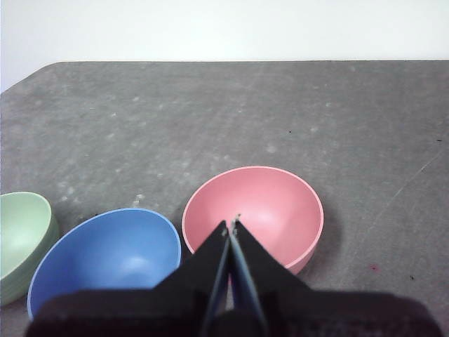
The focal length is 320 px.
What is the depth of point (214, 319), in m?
0.08
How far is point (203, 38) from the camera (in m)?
0.79
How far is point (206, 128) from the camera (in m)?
0.59
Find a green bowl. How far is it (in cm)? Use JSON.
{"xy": [30, 231], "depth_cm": 42.2}
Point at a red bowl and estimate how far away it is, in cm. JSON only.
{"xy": [279, 208], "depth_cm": 39.7}
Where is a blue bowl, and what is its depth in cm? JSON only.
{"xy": [125, 248], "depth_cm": 37.7}
